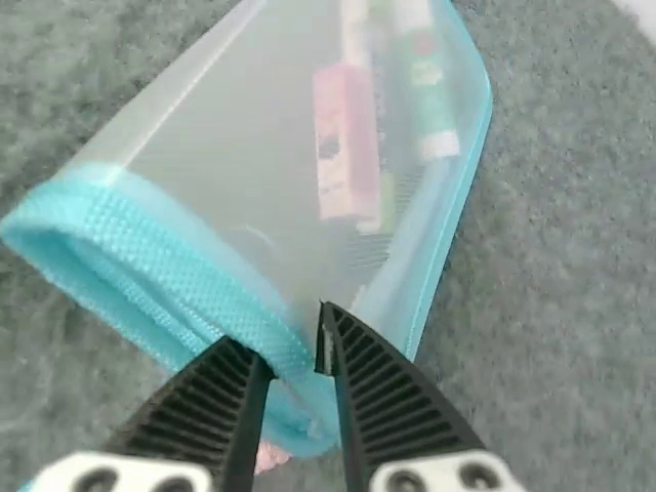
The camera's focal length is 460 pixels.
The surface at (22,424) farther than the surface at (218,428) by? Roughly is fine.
approximately 8 centimeters

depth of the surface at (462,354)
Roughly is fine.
approximately 23 centimeters

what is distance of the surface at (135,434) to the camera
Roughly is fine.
approximately 8 centimeters

